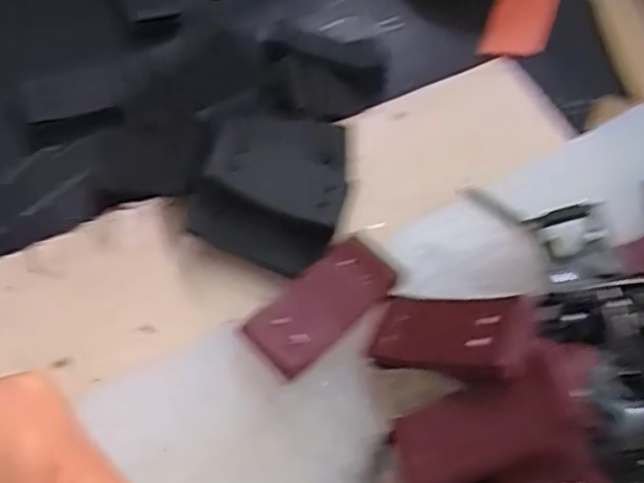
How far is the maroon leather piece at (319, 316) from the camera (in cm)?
26.0
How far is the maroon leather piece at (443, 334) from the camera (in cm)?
23.7
